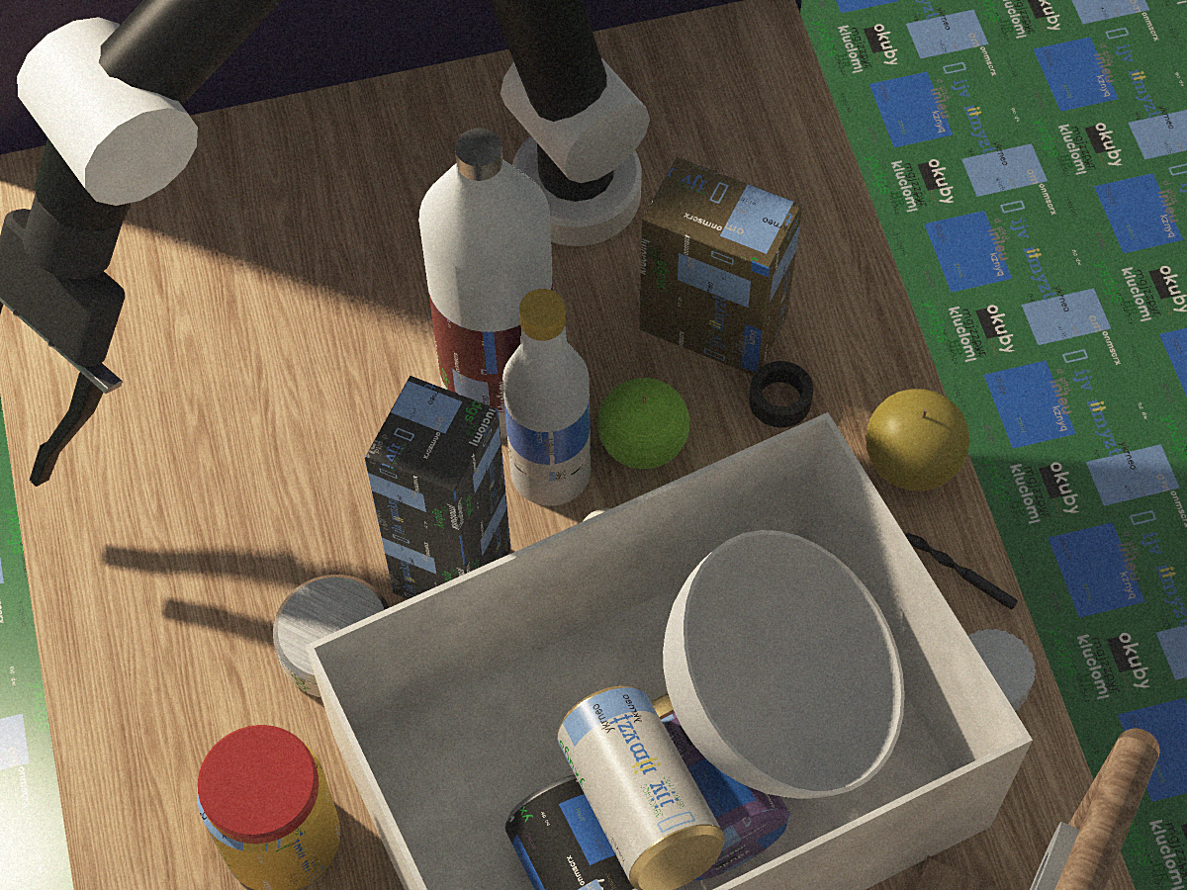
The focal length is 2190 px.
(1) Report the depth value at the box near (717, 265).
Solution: 1.57m
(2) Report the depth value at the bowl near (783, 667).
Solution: 1.49m
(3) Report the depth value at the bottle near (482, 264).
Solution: 1.45m
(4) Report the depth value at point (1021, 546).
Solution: 2.55m
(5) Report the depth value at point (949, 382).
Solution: 2.65m
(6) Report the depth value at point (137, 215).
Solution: 1.75m
